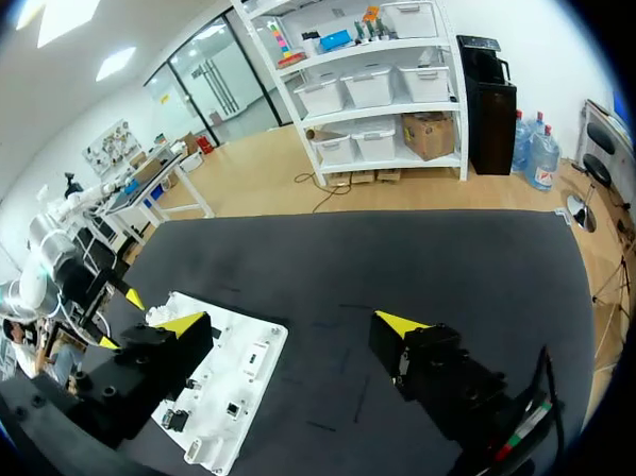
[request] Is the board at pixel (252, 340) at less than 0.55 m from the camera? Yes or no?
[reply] yes
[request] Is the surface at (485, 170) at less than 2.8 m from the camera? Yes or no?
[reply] yes
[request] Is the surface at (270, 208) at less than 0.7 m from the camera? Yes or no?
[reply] no
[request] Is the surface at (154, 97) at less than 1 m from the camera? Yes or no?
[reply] no
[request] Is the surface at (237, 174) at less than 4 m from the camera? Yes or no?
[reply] yes
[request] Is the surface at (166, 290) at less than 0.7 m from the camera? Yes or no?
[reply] yes
